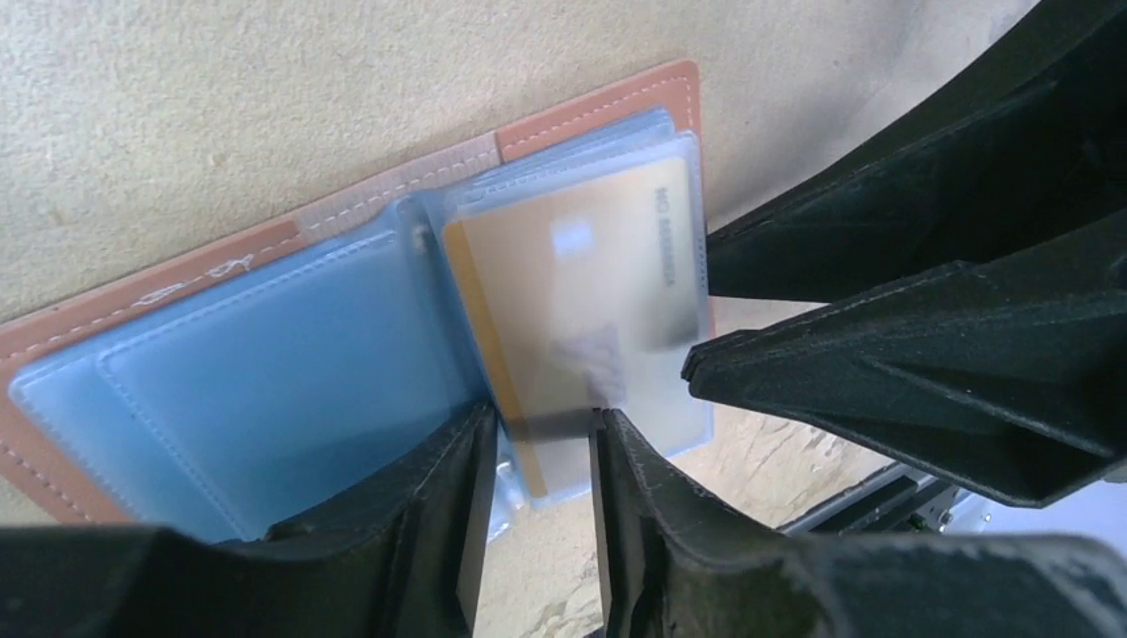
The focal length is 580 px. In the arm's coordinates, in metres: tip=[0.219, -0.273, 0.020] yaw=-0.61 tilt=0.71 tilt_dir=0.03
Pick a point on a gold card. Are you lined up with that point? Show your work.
Gold card: pixel (573, 262)
Spot straight below the gripper: (538, 413)
Error right in the picture ~ 0.010 m
Error up in the picture ~ 0.040 m
Picture right, in the arm's axes = (cos(yaw), sin(yaw)) = (cos(-0.61), sin(-0.61)) = (0.820, -0.573)
Picture up, in the arm's axes = (-sin(yaw), cos(yaw)) = (0.573, 0.820)
Move = error right * picture right + error up * picture up = 0.010 * (0.820, -0.573) + 0.040 * (0.573, 0.820) = (0.031, 0.027) m
Target = tip + move = (0.219, -0.273) + (0.031, 0.027) = (0.250, -0.246) m
Length of the move = sqrt(0.031**2 + 0.027**2) = 0.041 m
Lined up (within 0.02 m)? 0.041 >= 0.02, so no
